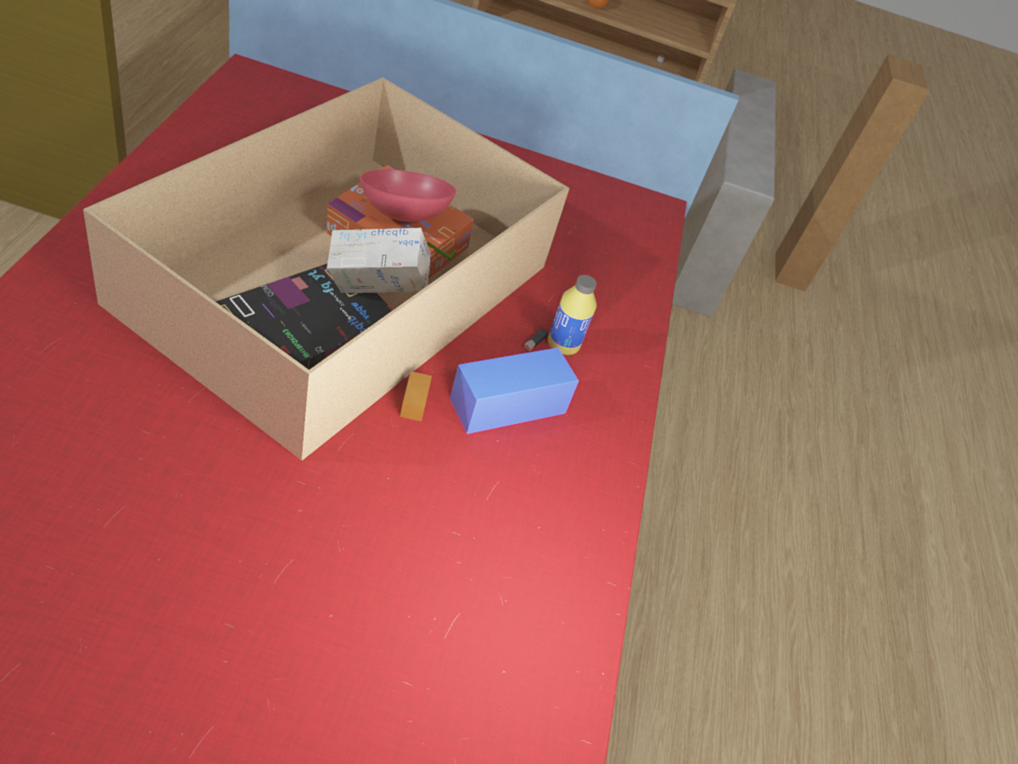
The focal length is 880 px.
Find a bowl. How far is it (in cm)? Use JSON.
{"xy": [406, 188], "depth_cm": 147.6}
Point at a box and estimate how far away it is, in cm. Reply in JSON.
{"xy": [512, 390], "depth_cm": 123.8}
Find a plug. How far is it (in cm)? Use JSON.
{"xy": [536, 339], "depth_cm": 141.3}
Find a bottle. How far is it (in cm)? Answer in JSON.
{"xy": [573, 316], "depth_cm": 136.2}
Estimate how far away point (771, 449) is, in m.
2.488
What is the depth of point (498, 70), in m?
1.709
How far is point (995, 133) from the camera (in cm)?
429.6
